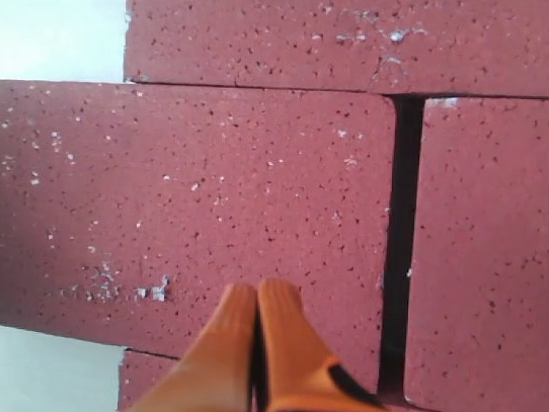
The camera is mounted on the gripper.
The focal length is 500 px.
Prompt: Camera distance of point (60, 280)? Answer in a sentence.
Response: Point (60, 280) sits about 23.8 cm away.

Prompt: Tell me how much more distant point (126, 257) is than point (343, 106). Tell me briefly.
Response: Roughly 3.3 cm farther from the camera.

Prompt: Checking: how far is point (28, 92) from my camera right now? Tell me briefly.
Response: Estimated at 23.2 cm.

